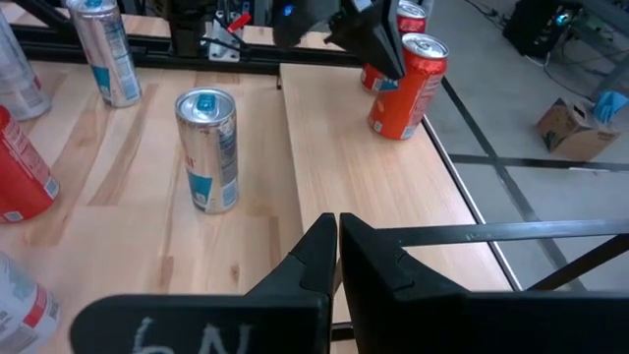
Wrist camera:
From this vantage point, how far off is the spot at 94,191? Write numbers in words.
Fourteen inches
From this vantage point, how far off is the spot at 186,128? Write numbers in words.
Eleven inches
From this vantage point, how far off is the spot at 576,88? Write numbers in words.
One hundred two inches
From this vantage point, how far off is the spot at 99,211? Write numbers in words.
Thirteen inches
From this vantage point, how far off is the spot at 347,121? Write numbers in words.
Seventeen inches
